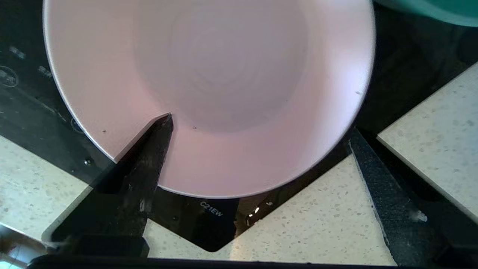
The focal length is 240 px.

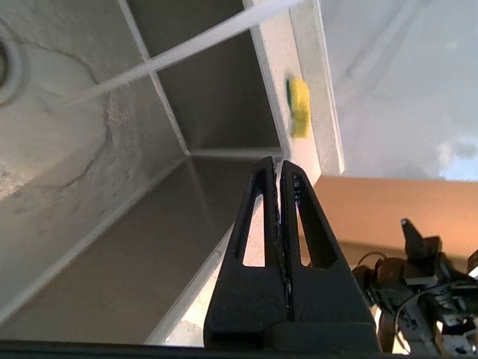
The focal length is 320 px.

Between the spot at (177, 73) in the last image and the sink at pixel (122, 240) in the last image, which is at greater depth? the spot at (177, 73) in the last image
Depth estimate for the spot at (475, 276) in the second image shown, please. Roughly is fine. 48 centimeters
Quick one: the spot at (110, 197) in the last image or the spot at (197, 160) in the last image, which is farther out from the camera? the spot at (197, 160) in the last image
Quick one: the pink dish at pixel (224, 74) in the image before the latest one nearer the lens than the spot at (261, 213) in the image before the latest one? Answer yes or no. yes
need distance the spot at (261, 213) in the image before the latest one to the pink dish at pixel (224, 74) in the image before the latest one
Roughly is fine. 12 centimeters
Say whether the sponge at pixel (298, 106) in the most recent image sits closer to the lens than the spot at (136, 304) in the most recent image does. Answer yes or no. no
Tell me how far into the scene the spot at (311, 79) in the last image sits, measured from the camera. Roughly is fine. 58 centimeters
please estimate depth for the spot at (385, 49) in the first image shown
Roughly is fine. 14 centimeters
